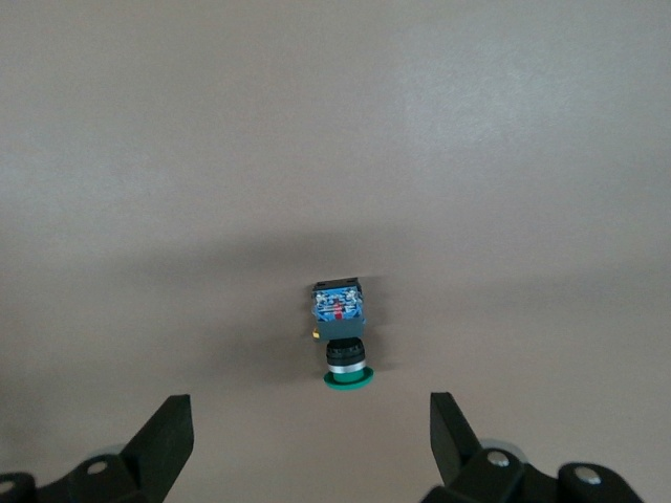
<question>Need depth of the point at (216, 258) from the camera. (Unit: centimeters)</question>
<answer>roughly 31.5 cm</answer>
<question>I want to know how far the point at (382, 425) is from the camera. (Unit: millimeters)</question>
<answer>roughly 330 mm</answer>
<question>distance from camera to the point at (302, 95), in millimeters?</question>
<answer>roughly 288 mm</answer>
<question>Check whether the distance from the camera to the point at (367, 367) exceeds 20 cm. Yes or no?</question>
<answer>yes</answer>
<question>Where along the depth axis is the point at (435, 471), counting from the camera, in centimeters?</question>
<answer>roughly 33.4 cm</answer>
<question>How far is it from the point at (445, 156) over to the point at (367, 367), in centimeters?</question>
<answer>roughly 16.6 cm</answer>
